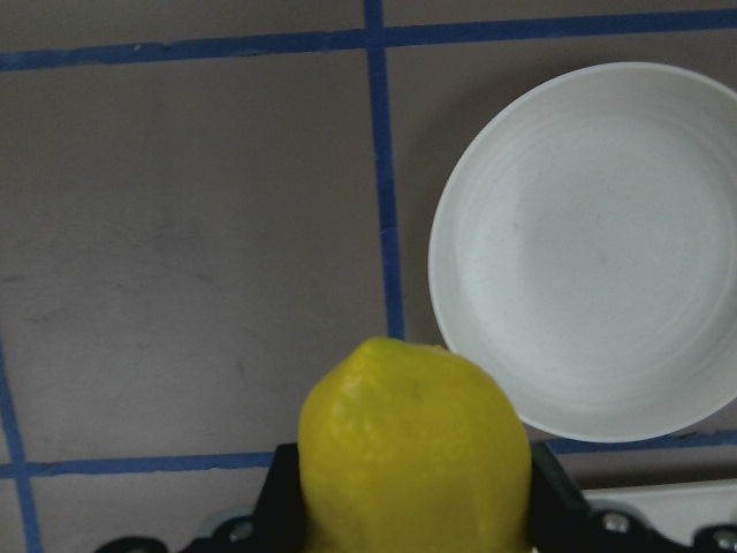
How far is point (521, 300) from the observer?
0.32 m

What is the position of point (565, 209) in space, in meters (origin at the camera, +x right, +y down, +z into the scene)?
(0.113, -0.039, 0.311)

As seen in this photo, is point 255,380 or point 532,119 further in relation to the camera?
point 255,380

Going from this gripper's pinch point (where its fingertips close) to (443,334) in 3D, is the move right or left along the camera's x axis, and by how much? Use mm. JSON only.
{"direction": "right", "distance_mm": 29}

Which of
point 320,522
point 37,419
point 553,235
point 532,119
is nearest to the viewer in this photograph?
point 320,522

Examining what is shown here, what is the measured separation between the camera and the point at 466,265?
30.8 centimetres

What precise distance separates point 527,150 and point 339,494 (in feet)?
0.76

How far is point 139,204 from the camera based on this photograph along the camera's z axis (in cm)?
31.4

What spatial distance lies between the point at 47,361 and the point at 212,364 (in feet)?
0.34

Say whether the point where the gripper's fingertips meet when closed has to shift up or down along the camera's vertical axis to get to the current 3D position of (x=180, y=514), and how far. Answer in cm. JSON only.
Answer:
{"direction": "down", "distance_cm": 9.8}

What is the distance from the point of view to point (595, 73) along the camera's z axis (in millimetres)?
282

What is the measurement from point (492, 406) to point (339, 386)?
4.1 centimetres

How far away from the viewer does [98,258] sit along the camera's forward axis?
32.0cm

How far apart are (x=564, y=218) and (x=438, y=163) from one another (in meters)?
0.08

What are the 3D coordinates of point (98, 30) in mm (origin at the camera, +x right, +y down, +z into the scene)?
(-152, -137, 298)

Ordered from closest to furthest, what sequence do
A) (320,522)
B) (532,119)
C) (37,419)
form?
(320,522), (532,119), (37,419)

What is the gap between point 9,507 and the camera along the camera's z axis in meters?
0.35

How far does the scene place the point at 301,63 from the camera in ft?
0.99

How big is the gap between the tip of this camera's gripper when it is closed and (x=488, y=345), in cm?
16.5

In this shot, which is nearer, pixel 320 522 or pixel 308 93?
pixel 320 522

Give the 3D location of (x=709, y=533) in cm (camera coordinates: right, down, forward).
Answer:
(6.6, 5.0, 10.3)

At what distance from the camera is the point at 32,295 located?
32.5 centimetres

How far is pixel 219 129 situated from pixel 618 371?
27.6 centimetres

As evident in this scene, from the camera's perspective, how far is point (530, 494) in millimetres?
138

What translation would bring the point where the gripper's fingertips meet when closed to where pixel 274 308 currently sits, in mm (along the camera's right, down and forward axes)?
(-70, -38, 165)

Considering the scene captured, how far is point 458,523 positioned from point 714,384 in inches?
9.92
